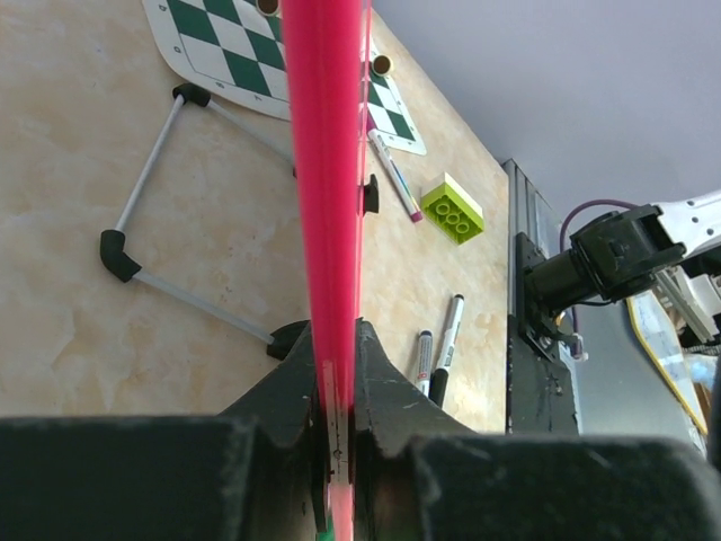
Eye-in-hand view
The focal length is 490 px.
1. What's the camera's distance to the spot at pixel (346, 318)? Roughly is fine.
About 78 mm.
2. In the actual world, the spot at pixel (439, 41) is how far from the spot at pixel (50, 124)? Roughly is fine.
647 mm or so.
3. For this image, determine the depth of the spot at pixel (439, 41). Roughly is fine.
That's 747 mm.
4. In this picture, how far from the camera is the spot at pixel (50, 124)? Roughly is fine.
Its depth is about 232 mm.
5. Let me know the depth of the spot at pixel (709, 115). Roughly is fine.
Close to 740 mm.
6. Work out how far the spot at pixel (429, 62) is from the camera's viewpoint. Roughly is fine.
768 mm from the camera.
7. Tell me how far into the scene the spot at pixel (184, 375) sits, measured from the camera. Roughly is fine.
About 225 mm.
